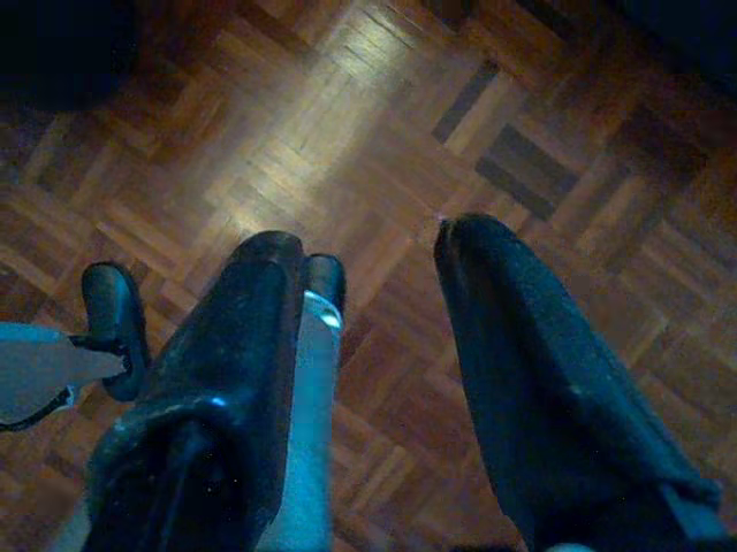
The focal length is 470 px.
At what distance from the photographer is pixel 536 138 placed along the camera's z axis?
0.637 m

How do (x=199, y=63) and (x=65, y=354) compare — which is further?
(x=199, y=63)

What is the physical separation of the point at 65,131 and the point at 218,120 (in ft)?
0.709

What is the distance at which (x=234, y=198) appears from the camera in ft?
2.136

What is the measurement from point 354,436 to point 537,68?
0.584m

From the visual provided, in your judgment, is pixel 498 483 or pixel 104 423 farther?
pixel 104 423

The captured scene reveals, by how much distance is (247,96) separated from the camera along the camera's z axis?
63.0 centimetres

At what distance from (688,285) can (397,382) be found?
0.446 metres

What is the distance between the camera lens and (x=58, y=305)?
26.73 inches

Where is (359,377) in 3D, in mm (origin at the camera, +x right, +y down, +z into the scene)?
(-10, 153, 683)

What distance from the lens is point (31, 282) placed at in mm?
675

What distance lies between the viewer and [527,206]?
25.71 inches

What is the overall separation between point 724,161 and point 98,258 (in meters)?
0.892

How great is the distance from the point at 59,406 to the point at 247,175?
0.356 m

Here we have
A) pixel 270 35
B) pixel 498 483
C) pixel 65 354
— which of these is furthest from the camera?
pixel 270 35

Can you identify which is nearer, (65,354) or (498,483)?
(498,483)

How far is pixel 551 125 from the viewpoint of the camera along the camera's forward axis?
0.633 metres

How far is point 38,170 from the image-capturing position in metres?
0.649

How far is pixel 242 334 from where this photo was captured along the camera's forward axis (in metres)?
0.061

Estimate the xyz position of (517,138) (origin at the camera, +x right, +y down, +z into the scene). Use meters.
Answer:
(0.209, -0.188, 0.637)

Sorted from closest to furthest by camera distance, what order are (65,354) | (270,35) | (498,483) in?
(498,483)
(65,354)
(270,35)

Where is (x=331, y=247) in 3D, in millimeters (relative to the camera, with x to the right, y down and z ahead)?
(-50, -37, 657)

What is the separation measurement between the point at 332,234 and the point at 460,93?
0.260m
